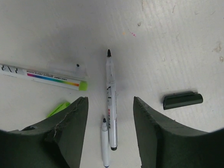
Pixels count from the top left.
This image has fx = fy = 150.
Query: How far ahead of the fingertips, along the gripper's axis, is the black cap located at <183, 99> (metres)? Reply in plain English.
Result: For the fingertips to be even with the black cap located at <183, 99>, the arm must advance 0.010 m.
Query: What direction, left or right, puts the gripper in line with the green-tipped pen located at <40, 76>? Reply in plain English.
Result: The green-tipped pen located at <40, 76> lies to the gripper's left.
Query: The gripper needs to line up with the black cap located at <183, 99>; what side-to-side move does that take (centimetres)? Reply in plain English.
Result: Compared with the fingertips, the black cap located at <183, 99> sits off to the side by 8.0 cm to the right.
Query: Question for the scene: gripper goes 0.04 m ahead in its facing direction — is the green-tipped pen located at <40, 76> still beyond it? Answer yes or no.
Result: no
